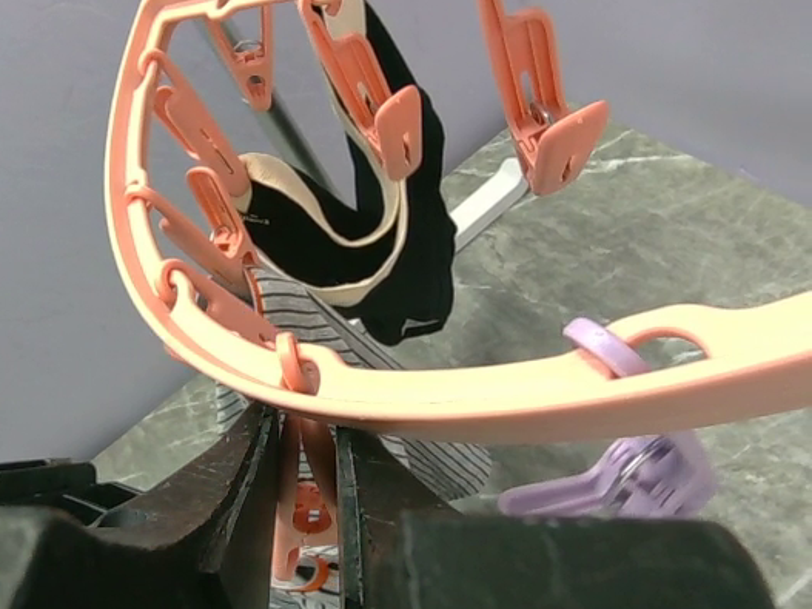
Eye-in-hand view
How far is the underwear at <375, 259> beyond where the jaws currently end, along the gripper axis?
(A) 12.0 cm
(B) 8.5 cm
A
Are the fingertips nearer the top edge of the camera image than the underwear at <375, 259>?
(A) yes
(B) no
B
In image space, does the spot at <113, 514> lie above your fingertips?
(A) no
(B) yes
A
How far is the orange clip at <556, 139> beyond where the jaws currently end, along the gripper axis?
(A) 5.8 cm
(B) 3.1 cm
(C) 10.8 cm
A
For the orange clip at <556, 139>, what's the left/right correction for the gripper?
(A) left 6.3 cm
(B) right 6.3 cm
B
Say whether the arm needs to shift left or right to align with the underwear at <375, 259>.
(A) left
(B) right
B
